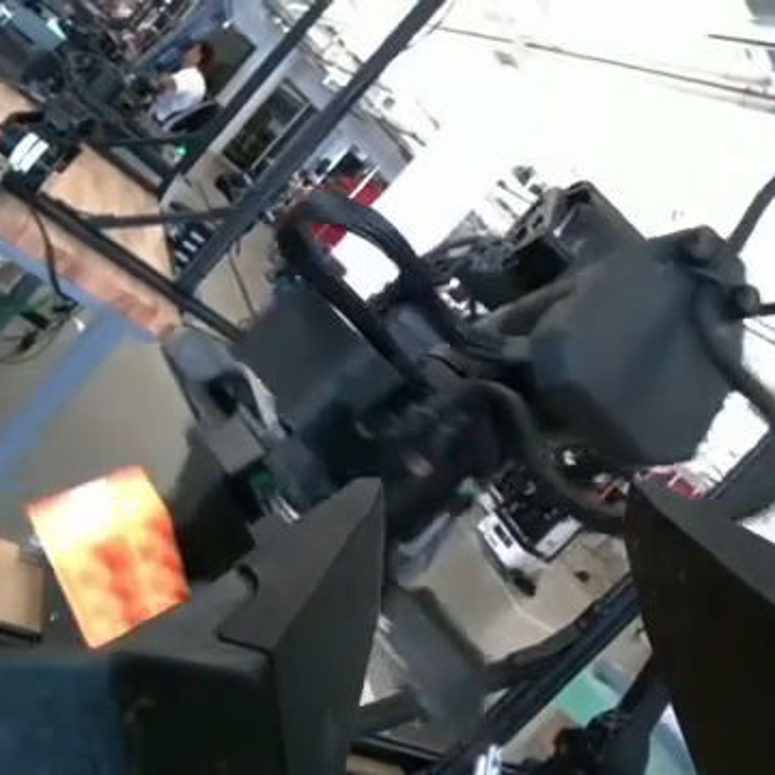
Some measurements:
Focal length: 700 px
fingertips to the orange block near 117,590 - left: 12.3 cm, down: 8.5 cm, forward: 9.8 cm
